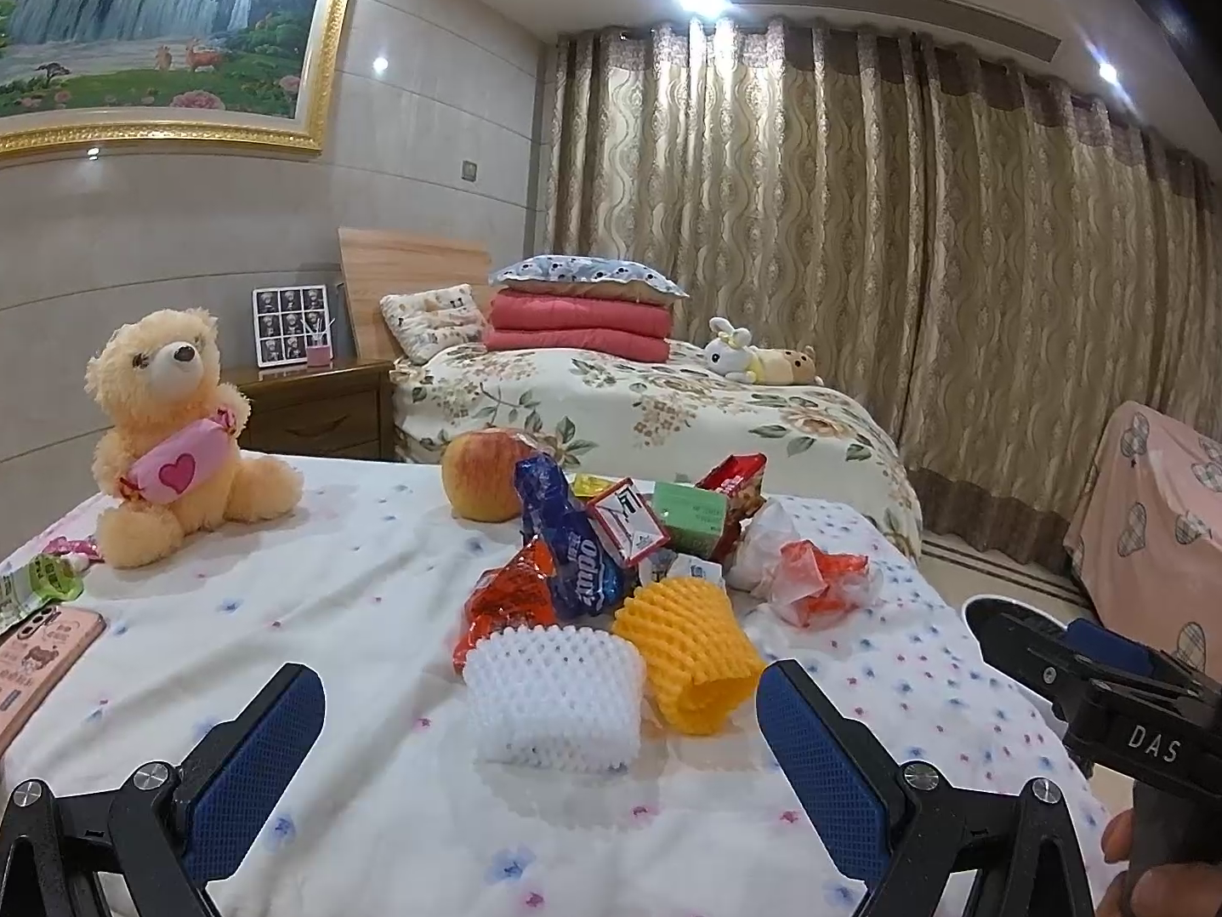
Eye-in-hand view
> Copying the photo's arrangement of the green packet near (690, 509) and the apple onto a shelf, which side would the apple occupy, right or left?
left
> Between the orange wrapper and the teddy bear, which would max() with key set to pixel x return, the orange wrapper or the teddy bear?
the orange wrapper
> In photo terms, if a rope tied to the teddy bear is pulled rightwards, does the teddy bear move toward the centre or away from the centre?
toward the centre
> Imagine a barrier running down the left edge of the frame. Which would be nearer to it sideways, the green packet near (690, 509) or the apple?
the apple
> In a re-render with exponential distance fog, which would show stronger contrast, the orange wrapper or the apple?
the orange wrapper
